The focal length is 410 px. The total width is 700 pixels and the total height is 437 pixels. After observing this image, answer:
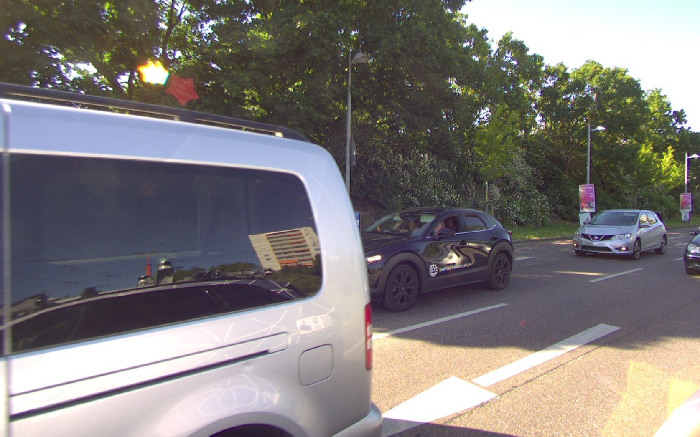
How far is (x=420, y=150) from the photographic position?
76.9 ft

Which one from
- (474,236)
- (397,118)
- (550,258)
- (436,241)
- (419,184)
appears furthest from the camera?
(419,184)

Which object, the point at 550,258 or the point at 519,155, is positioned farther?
the point at 519,155

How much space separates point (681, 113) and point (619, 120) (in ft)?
96.3

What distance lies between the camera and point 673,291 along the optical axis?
7520 millimetres

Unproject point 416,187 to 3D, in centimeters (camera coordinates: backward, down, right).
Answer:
(-2024, -149, 330)

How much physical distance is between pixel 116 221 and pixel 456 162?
73.3ft

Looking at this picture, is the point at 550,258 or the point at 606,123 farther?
the point at 606,123

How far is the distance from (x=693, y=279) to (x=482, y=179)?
16832 millimetres

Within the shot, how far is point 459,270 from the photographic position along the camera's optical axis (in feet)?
22.7

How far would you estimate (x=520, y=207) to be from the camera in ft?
74.9

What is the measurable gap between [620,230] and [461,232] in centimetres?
838

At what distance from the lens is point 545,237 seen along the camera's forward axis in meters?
19.5

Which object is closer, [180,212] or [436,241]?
[180,212]

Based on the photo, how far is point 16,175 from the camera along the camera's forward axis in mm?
1219

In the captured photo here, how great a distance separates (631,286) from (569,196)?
2333cm

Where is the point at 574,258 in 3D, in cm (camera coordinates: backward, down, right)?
(-1209, 114, 658)

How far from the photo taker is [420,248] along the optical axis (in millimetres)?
6236

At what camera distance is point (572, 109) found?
31.7 m

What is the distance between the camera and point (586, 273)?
9260 millimetres

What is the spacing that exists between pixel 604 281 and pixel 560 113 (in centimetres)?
2283

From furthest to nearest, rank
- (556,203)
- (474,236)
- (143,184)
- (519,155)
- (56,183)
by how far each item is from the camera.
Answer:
(556,203), (519,155), (474,236), (143,184), (56,183)

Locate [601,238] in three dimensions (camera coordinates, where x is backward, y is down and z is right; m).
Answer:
(-12.54, 0.59, 7.67)
